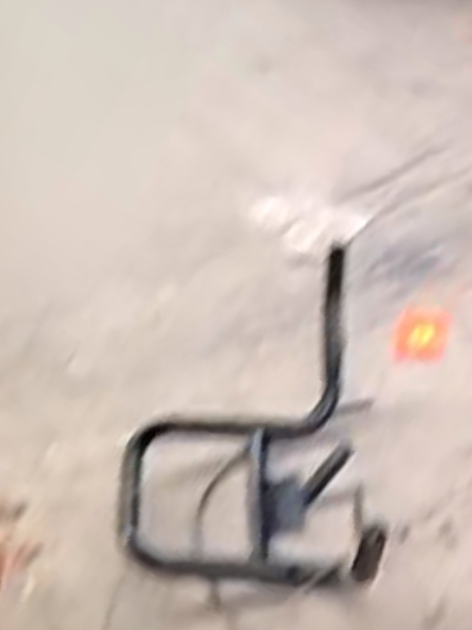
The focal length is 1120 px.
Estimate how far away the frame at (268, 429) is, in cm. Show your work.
Edges: (333, 245), (333, 586)
Physical span ≈ 28.9 cm
Apparent span = 586 - 245 = 341 px
Depth = focal length · physical span / apparent span = 1120 · 28.9 / 341 = 94.9 cm
